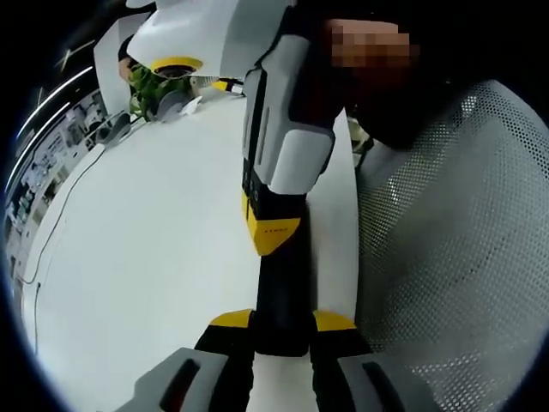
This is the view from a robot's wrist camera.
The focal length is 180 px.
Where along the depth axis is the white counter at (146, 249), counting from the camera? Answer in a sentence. The depth is 15.3 centimeters.
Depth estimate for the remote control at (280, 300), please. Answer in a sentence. That's 11.3 centimeters.
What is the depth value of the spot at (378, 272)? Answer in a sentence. It's about 12.7 centimeters away.
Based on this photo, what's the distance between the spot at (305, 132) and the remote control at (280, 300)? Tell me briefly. 10.1 centimeters or so.
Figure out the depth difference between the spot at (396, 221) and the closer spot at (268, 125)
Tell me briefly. Roughly 6.0 centimeters.
